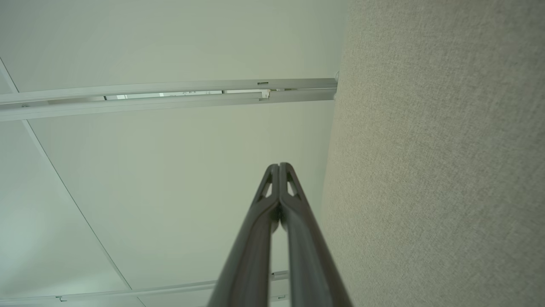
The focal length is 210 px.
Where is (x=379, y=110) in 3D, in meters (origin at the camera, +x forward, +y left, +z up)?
(0.275, -0.144, 0.056)

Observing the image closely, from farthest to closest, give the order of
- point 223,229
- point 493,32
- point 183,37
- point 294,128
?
1. point 223,229
2. point 294,128
3. point 183,37
4. point 493,32

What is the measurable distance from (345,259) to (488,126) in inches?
13.31

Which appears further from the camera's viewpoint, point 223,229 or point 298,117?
point 223,229

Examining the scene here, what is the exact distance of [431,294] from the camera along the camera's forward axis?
199 mm

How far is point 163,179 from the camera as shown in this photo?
2.442 feet

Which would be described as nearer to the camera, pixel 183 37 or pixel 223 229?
pixel 183 37

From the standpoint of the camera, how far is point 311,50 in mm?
595

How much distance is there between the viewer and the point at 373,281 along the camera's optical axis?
0.988 ft

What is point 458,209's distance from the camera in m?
0.173

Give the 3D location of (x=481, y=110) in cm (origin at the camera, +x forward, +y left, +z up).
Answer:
(15.2, -16.1, 3.2)

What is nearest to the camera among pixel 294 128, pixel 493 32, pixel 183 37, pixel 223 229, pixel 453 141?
pixel 493 32

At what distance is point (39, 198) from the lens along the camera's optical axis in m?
0.720

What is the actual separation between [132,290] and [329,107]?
48.82 inches

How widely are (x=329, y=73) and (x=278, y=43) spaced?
7.00 inches

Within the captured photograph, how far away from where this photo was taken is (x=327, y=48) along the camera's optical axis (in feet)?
1.953

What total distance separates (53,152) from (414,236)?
97.5 centimetres

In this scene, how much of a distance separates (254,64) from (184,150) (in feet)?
1.186

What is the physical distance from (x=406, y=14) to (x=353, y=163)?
216 millimetres

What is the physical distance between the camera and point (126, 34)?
1.782ft

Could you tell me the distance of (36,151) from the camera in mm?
650

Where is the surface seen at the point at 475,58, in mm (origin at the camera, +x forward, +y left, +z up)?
(155, -160, 74)

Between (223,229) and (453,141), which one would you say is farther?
(223,229)
